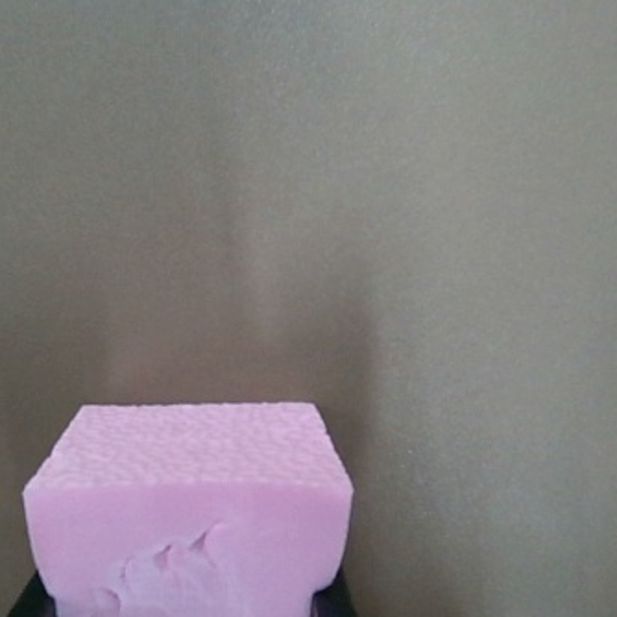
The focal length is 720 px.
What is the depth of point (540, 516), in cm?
19.1
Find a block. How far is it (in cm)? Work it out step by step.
Pixel: (187, 523)
Opposite edges: (50, 594), (320, 589)
Size in pixels = sqrt((320 - 50)^2 + (594 - 589)^2) = 270 px
Physical size ≈ 5.1 cm
Distance from the camera = focal length * physical size / size in pixels = 720 * 5.1 / 270 = 13.6 cm
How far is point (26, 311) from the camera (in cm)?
18.5
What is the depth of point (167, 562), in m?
0.133
